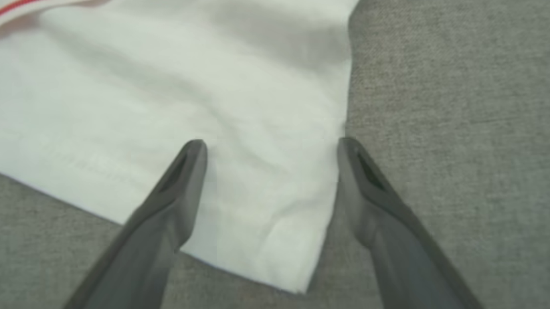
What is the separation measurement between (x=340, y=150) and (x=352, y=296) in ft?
0.131

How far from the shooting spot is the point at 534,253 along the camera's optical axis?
90 millimetres

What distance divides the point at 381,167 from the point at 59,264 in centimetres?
10.4

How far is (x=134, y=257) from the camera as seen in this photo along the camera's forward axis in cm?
7.0

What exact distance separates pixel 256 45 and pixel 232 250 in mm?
65

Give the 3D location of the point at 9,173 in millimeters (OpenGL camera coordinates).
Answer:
(-90, -7, -107)

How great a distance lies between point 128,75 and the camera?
0.112 metres

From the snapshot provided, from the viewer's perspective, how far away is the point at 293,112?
0.105m

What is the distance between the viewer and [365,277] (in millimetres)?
95

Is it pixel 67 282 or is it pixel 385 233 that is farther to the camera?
pixel 67 282

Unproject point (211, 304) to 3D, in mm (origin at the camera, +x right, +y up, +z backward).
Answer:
(-18, -43, -98)

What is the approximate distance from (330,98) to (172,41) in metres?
0.058

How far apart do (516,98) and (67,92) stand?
14.7 cm

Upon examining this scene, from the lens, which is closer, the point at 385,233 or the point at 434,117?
the point at 385,233

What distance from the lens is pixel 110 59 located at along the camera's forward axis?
0.111 meters

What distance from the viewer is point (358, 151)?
96mm

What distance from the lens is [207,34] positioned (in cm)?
11.1

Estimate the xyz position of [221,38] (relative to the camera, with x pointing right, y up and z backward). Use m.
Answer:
(-0.018, 0.040, -0.110)

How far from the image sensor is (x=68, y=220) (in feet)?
0.347

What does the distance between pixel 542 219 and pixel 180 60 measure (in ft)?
0.381
